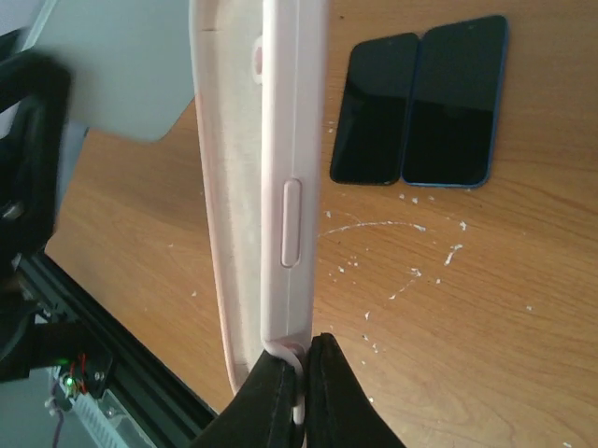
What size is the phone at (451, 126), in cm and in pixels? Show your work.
Actual span: about 14.6 cm
Opposite edges: (443, 185), (466, 21)
Apparent span = sqrt((466 - 443)^2 + (185 - 21)^2) = 166 px
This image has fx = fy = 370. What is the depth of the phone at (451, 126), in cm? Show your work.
Distance from the camera = focal length * actual span / apparent span = 370 * 14.6 / 166 = 32.5 cm
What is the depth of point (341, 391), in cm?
6.5
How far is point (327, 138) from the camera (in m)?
0.38
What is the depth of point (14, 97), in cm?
12.7
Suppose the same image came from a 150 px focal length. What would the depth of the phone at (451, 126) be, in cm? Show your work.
Distance from the camera = focal length * actual span / apparent span = 150 * 14.6 / 166 = 13.2 cm
